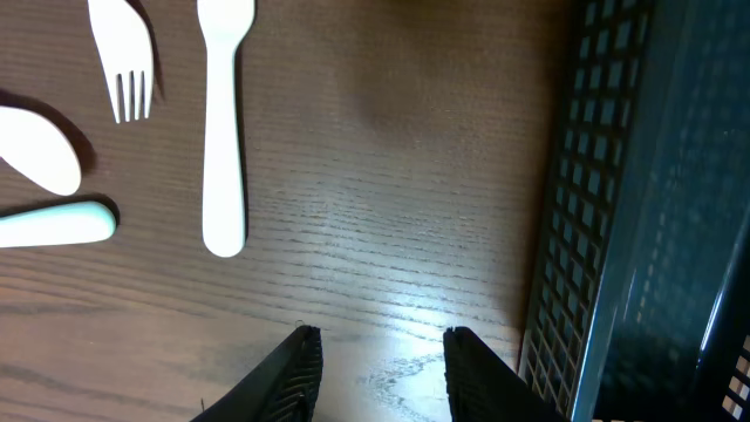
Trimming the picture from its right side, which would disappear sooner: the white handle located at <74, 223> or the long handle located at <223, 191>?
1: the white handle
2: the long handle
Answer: 2
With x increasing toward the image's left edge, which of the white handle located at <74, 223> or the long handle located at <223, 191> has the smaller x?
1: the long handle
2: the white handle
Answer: 1
